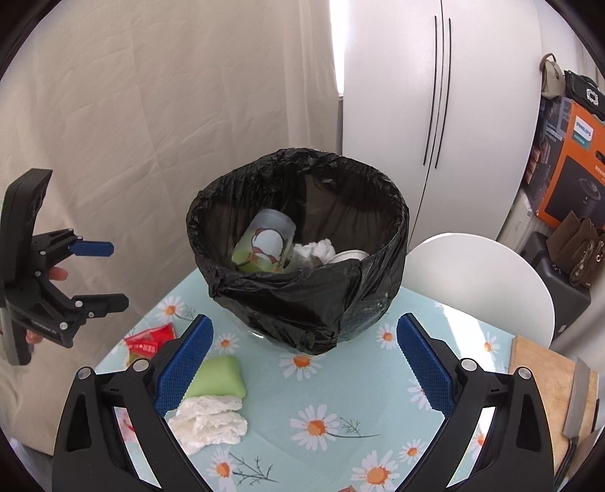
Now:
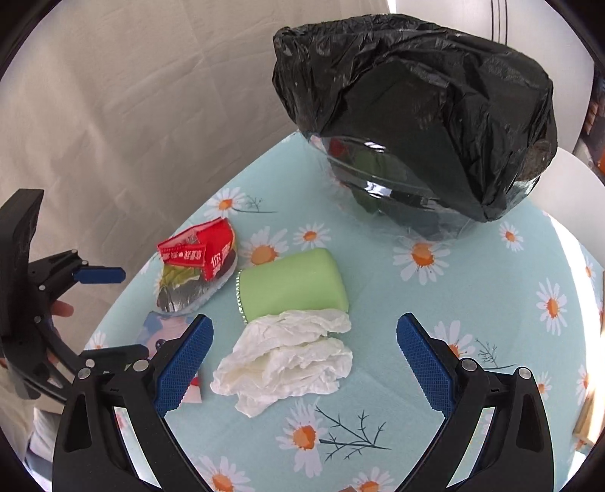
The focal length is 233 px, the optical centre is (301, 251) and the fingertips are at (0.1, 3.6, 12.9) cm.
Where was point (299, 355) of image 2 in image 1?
[210, 420]
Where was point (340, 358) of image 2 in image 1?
[239, 424]
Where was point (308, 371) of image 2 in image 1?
[220, 430]
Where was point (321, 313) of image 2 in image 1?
[222, 398]
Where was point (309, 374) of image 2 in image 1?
[221, 431]
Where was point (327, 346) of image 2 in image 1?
[227, 417]
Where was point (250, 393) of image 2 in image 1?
[187, 439]
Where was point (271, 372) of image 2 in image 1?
[196, 428]
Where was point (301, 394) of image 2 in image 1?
[218, 442]
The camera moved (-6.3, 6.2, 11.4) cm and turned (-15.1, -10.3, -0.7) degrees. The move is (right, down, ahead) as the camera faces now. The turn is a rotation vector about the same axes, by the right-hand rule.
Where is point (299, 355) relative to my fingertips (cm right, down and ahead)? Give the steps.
In image 1: (210, 420)
Lens distortion: too large to triangulate
Depth ≈ 14.3 cm
Right of the camera ≈ -0.1 cm
Down from the camera ≈ 6.8 cm
From the fingertips = (right, down, depth) - fingertips = (-0.1, 6.8, 14.3) - (0.1, 3.6, 12.9) = (-0.2, 3.2, 1.4) cm
Would closing now pinch that exact spot? no
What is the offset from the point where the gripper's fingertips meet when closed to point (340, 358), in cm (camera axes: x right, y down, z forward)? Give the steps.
In image 1: (239, 424)
Lens distortion: too large to triangulate
Depth ≈ 16.2 cm
Right of the camera ≈ 3.0 cm
Down from the camera ≈ 8.1 cm
From the fingertips = (right, down, depth) - fingertips = (3.0, 8.1, 16.2) - (0.1, 3.6, 12.9) = (2.9, 4.5, 3.3) cm
Would closing now pinch that exact spot? no
